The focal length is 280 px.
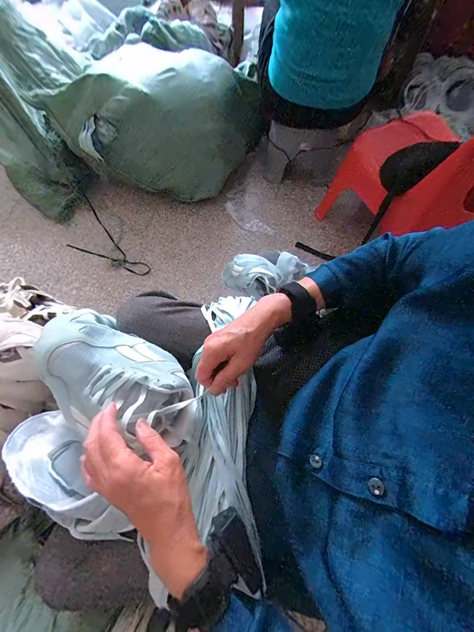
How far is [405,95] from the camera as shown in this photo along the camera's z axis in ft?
3.371

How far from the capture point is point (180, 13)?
4.591 ft

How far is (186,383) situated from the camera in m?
0.419

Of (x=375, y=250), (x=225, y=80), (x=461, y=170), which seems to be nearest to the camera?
(x=375, y=250)

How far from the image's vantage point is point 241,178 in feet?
3.665

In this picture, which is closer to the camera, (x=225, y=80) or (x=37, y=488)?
(x=37, y=488)

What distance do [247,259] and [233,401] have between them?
49.4 cm

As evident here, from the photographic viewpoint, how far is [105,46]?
1363 millimetres

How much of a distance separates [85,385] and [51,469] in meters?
0.183

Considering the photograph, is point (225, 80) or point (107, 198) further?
point (107, 198)

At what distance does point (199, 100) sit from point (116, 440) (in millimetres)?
1058

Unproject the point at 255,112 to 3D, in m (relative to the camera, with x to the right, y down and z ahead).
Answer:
(0.070, -0.778, 1.050)

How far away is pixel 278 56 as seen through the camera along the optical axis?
2.838ft

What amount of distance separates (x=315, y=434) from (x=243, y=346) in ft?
0.423

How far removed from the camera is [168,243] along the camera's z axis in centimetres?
107.2

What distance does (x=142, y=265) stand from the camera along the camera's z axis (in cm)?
103.8

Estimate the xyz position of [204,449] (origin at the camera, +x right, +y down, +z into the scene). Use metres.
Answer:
(-0.048, 0.195, 0.401)

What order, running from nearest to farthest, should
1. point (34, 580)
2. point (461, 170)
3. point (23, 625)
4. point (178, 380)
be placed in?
point (178, 380)
point (23, 625)
point (34, 580)
point (461, 170)

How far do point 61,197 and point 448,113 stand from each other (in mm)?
1633

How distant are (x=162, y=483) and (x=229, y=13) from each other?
2255 millimetres

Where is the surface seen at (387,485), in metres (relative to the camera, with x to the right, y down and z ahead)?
(0.127, 0.144, 0.233)

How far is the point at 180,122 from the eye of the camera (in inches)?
36.75
